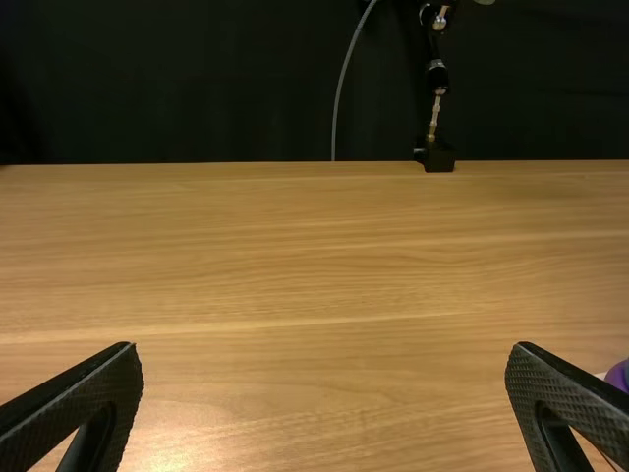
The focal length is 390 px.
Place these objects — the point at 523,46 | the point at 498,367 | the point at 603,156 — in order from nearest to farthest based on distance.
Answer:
the point at 498,367 → the point at 523,46 → the point at 603,156

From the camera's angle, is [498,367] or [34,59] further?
[34,59]

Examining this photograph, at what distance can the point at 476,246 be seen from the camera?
423 millimetres

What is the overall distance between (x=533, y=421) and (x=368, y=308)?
10.35 inches

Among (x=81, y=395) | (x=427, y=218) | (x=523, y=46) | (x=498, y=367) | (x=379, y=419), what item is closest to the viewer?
(x=81, y=395)

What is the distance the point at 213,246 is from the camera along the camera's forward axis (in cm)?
40.4

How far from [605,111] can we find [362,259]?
63.9 centimetres

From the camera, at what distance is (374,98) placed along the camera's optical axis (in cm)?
63.3

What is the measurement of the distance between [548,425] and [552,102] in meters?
0.782

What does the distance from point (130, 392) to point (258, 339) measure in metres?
0.227

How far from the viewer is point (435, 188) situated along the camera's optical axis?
1.791 ft

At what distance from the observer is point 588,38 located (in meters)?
0.644

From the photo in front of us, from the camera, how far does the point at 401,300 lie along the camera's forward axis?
34.4 cm

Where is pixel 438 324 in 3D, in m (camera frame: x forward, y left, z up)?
(0.320, -0.101, -0.075)

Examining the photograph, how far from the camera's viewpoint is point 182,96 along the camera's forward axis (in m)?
0.598

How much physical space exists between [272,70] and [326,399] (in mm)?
503

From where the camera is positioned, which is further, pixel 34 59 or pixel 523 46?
pixel 523 46

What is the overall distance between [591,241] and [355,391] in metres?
0.355

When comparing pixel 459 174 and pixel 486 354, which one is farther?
pixel 459 174

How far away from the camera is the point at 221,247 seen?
403 mm

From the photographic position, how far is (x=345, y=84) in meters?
0.616

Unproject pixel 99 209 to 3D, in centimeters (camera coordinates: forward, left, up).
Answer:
(45.9, 26.2, 2.9)

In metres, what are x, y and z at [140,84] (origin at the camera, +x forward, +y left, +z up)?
(0.582, 0.271, 0.229)
